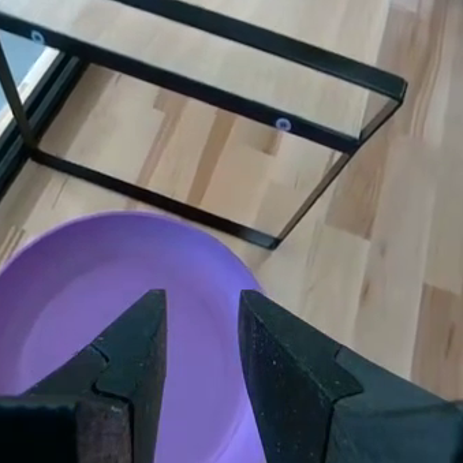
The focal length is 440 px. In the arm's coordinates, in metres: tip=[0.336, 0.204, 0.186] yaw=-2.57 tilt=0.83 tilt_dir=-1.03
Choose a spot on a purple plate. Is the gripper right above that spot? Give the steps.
Purple plate: pixel (115, 256)
Where the gripper would land: (172, 405)
Error right in the image ≈ -0.041 m
Error up in the image ≈ 0.099 m
Image right, in the arm's axes = (cos(yaw), sin(yaw)) = (cos(-2.57), sin(-2.57)) = (-0.841, -0.541)
Image up, in the arm's axes = (-sin(yaw), cos(yaw)) = (0.541, -0.841)
Move = error right × image right + error up × image up = -0.041 × (-0.841, -0.541) + 0.099 × (0.541, -0.841) = (0.088, -0.061) m
Target = tip + move = (0.336, 0.204) + (0.088, -0.061) = (0.424, 0.143) m
Distance to move = √(0.088² + (-0.061)²) = 0.107 m
Lined up (within 0.02 m)? 0.107 ≥ 0.02, so no
